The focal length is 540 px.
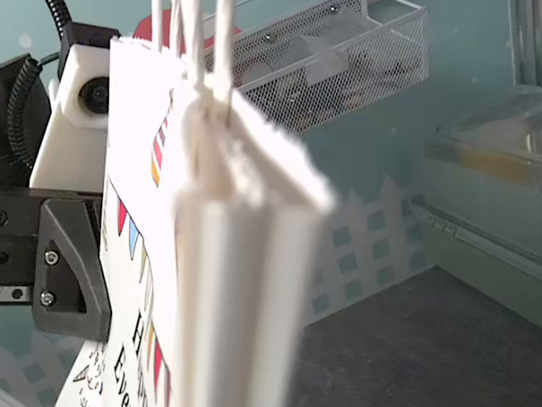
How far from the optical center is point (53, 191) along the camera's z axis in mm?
275

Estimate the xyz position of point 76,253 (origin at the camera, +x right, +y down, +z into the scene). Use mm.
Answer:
(-94, 22, 246)

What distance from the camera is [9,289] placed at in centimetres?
27.3

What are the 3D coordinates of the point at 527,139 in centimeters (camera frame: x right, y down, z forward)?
(30.0, -6.8, 75.1)

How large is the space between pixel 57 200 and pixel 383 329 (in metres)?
0.659

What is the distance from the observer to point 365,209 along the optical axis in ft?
3.030

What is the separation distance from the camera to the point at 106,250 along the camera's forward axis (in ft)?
0.757

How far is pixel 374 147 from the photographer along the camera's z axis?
0.896 metres

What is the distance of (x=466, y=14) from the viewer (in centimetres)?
88.1

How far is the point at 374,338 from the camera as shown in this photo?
0.824m

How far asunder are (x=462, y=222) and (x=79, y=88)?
2.202ft

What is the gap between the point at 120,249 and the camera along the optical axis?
19.9 centimetres

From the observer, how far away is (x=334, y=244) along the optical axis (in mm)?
924

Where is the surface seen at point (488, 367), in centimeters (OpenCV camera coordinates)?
(26.0, 19.4, 73.4)
